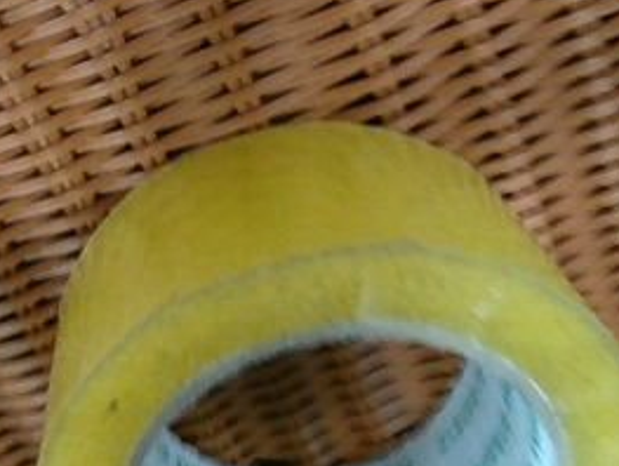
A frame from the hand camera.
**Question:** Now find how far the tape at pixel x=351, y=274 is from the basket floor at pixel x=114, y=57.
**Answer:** Somewhere around 66 mm.

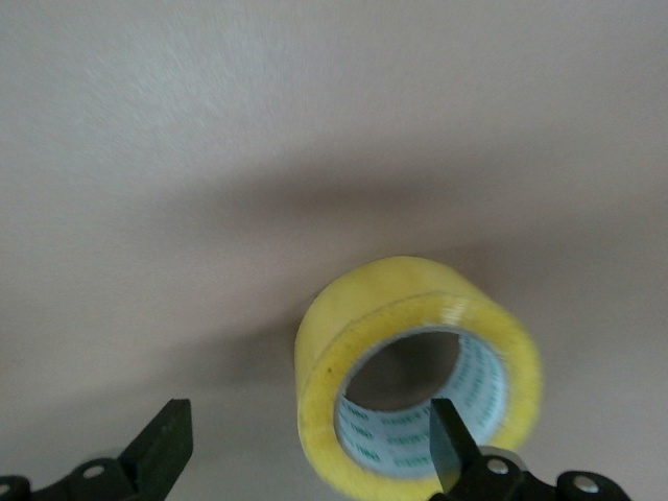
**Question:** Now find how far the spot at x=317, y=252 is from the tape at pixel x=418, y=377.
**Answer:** Somewhere around 91 mm.

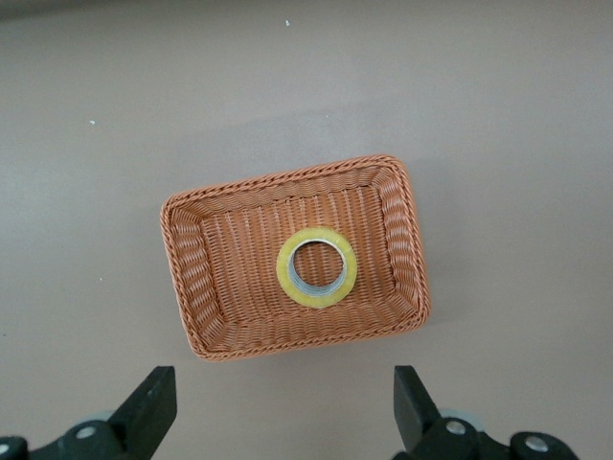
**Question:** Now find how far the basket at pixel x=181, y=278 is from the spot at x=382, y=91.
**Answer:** Somewhere around 389 mm.

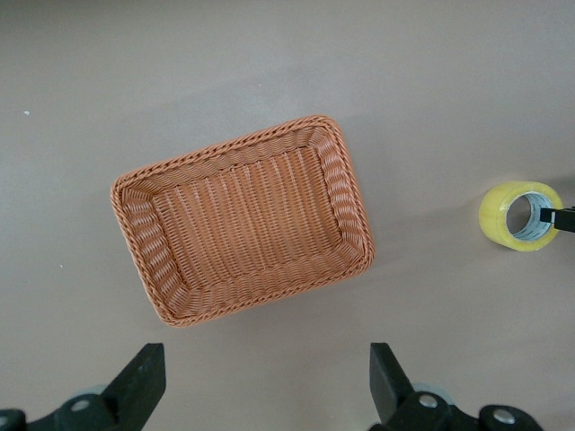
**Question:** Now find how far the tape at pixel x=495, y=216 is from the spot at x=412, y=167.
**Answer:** Somewhere around 151 mm.

